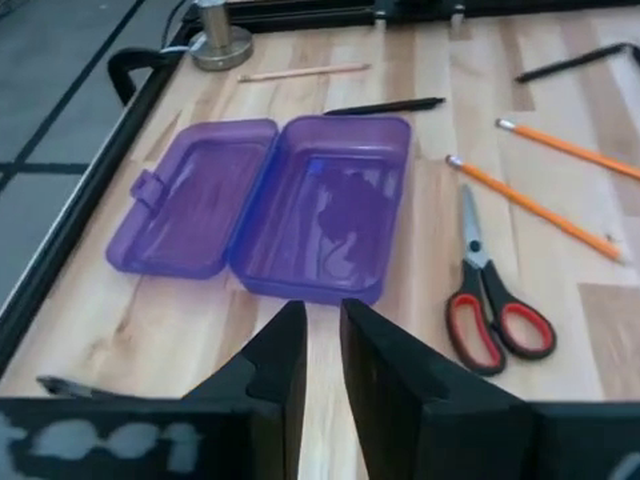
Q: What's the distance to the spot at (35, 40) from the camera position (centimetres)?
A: Maybe 278.0 centimetres.
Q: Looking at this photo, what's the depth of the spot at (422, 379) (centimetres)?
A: The spot at (422, 379) sits about 6.7 centimetres away.
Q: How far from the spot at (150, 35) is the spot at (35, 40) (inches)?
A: Roughly 35.4 inches.
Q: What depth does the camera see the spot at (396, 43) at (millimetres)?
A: I'd estimate 625 millimetres.
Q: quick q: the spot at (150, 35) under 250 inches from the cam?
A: yes
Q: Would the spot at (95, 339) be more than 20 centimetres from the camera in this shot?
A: yes
